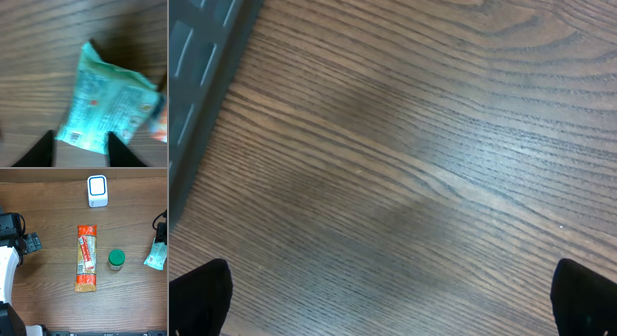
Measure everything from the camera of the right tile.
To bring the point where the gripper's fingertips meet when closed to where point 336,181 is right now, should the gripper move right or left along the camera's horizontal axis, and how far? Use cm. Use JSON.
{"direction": "left", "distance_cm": 3.8}

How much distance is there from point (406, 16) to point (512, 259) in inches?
7.30

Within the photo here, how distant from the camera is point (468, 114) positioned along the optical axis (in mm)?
212

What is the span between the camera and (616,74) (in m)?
0.207

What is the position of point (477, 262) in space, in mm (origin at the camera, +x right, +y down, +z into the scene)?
(60, 67, 215)

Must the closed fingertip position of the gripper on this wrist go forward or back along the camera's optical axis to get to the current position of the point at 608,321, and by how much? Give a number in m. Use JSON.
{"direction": "back", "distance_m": 0.030}

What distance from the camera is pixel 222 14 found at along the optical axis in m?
0.164

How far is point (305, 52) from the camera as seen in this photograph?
0.215 m

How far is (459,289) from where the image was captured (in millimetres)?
216

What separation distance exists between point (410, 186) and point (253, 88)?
13.3 centimetres

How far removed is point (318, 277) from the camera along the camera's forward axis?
219 millimetres

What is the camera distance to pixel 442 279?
0.708 ft

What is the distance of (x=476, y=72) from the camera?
21.1 cm

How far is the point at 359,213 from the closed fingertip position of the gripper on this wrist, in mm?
123

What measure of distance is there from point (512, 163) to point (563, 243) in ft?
0.219

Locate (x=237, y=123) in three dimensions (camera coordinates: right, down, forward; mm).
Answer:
(-113, -32, 218)

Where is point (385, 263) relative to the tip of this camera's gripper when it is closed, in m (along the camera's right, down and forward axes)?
(-0.002, 0.035, 0.122)

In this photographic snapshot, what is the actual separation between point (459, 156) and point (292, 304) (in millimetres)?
163

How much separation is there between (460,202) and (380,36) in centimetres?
12.9

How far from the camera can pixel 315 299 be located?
220mm

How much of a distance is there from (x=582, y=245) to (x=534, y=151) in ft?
0.242

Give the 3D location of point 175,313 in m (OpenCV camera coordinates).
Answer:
(-0.053, 0.035, 0.071)
